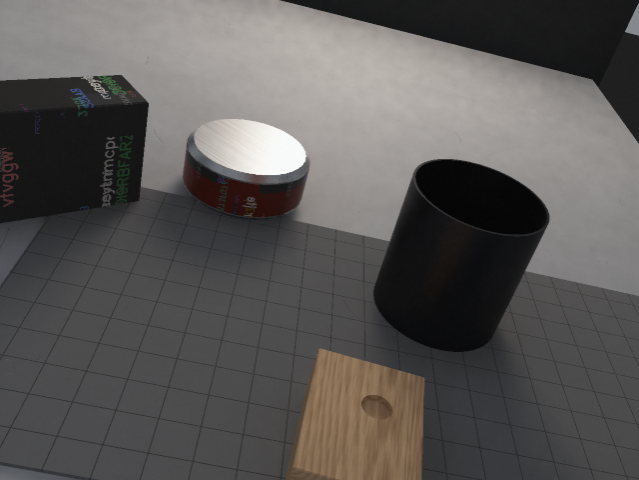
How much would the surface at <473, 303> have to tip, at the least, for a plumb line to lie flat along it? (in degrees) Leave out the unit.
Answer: 0
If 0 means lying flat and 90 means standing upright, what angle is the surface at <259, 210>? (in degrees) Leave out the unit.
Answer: 90
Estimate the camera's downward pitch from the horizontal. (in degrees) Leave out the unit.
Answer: 33
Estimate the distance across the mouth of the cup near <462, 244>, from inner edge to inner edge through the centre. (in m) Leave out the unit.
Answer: 0.076
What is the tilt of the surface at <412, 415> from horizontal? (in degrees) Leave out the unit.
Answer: 0
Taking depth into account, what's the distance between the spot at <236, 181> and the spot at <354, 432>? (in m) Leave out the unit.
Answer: 0.202
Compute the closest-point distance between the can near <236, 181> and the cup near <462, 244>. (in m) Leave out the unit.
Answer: 0.079
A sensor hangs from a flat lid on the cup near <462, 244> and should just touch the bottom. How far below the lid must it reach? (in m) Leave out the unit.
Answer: 0.078
